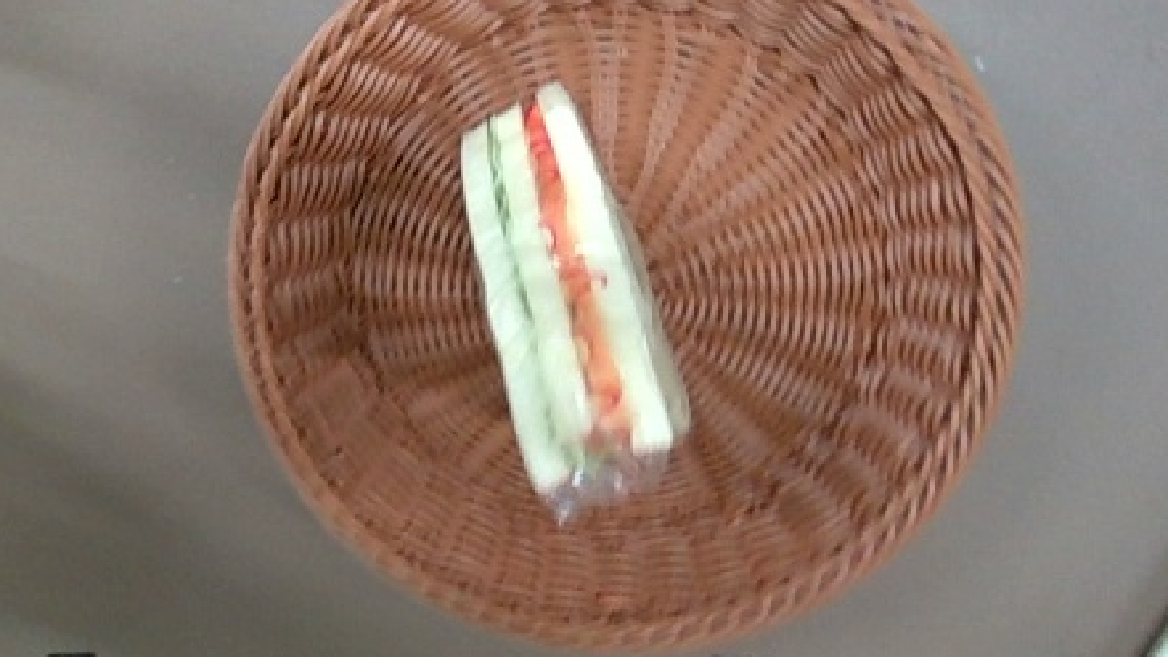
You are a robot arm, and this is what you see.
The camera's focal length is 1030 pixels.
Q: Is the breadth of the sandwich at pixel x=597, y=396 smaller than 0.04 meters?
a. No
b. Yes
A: a. No
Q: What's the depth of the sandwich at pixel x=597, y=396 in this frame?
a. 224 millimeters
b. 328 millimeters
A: b. 328 millimeters
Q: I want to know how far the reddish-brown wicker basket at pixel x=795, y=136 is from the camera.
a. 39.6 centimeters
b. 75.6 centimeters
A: a. 39.6 centimeters
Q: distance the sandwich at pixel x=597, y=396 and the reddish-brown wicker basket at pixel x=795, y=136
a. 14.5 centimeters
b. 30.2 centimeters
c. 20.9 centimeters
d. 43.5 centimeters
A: a. 14.5 centimeters
